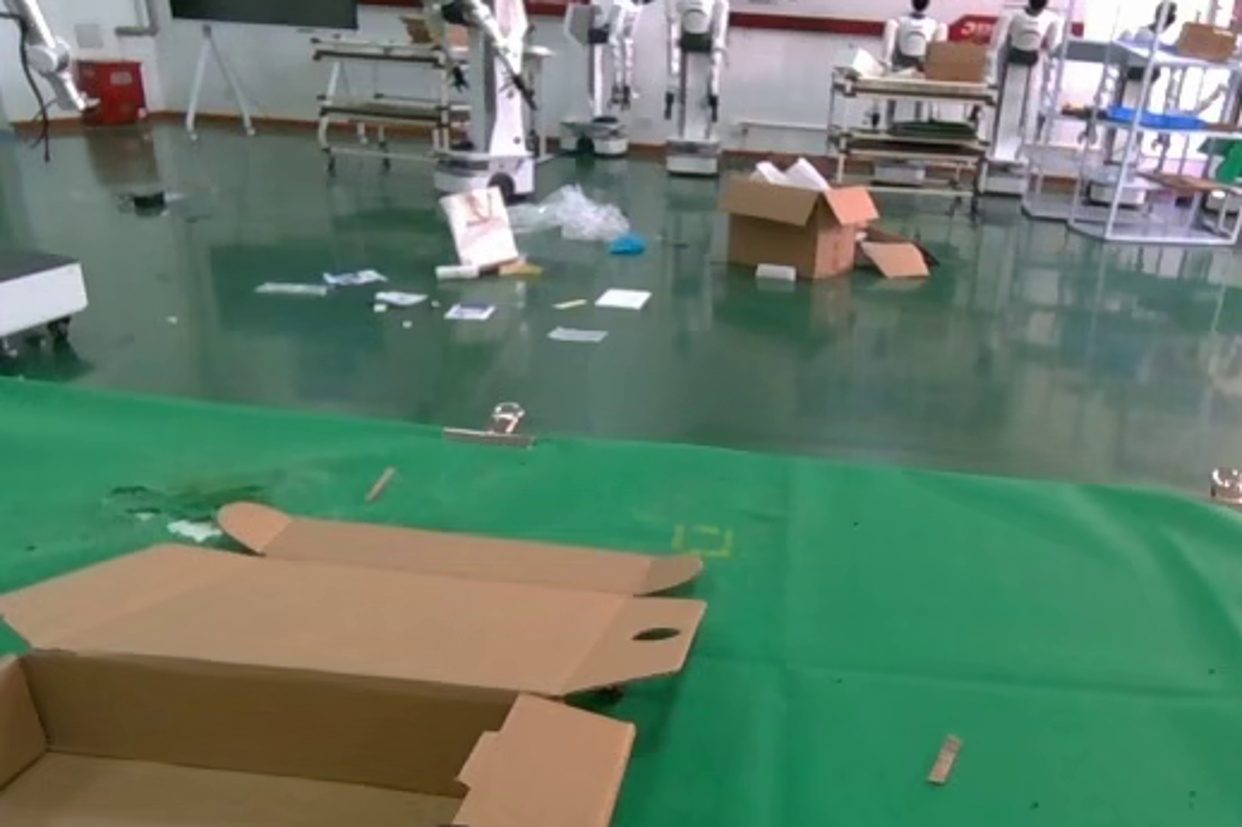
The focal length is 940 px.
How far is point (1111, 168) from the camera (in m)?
5.273
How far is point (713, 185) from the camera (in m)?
5.854
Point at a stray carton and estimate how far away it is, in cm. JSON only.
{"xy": [799, 228], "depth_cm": 405.7}
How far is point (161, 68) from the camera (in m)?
6.009
